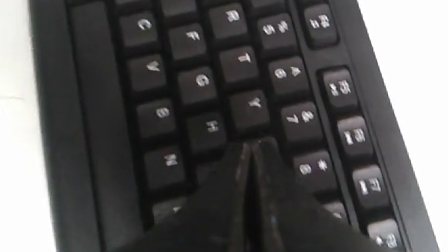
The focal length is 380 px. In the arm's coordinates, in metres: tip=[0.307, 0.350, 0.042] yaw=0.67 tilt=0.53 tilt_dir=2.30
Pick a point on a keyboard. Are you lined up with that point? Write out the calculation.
Keyboard: at (194, 33)
Going straight down, the gripper lands at: (250, 182)
Offset right in the picture ≈ -0.025 m
Offset up in the picture ≈ 0.062 m
Picture right, in the arm's axes = (cos(yaw), sin(yaw)) = (cos(0.67), sin(0.67)) = (0.784, 0.621)
Picture up, in the arm's axes = (-sin(yaw), cos(yaw)) = (-0.621, 0.784)
Move = offset right × picture right + offset up × picture up = -0.025 × (0.784, 0.621) + 0.062 × (-0.621, 0.784) = (-0.058, 0.033) m
New position = tip + move = (0.307, 0.350) + (-0.058, 0.033) = (0.249, 0.383) m
Distance to move = √((-0.058)² + 0.033²) = 0.067 m
Lined up (within 0.02 m)? 0.067 ≥ 0.02, so no
